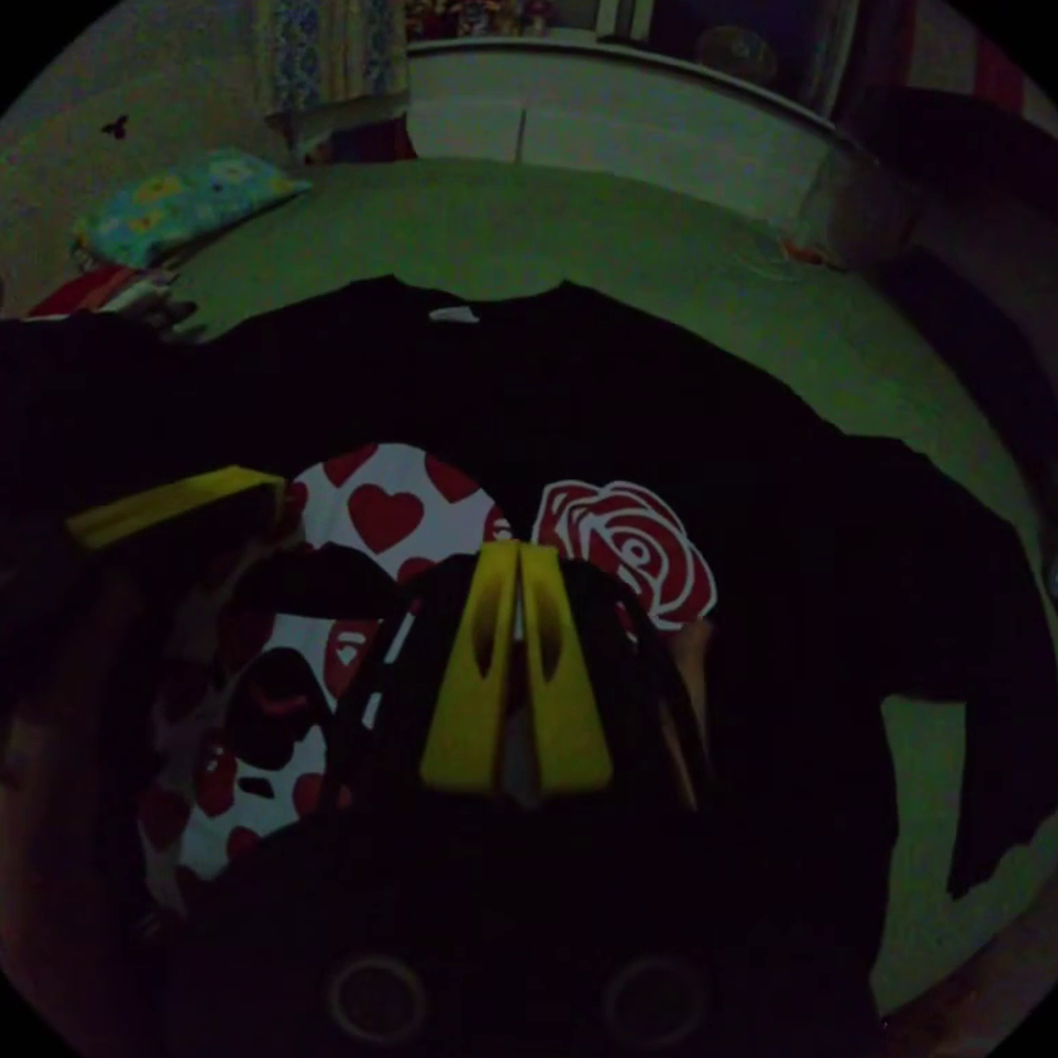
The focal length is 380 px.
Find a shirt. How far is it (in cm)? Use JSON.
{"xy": [803, 537], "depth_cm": 24.5}
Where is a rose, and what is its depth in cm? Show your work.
Pixel: (628, 550)
Edges: (549, 484), (715, 603)
Apparent size = sqrt((715 - 549)^2 + (603 - 484)^2) = 204 px
Actual size: about 13.5 cm
Depth = focal length * actual size / apparent size = 380 * 13.5 / 204 = 25.1 cm
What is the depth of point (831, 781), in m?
0.17
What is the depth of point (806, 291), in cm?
55.2
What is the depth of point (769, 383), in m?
0.32
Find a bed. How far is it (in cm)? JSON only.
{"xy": [555, 225], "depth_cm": 54.1}
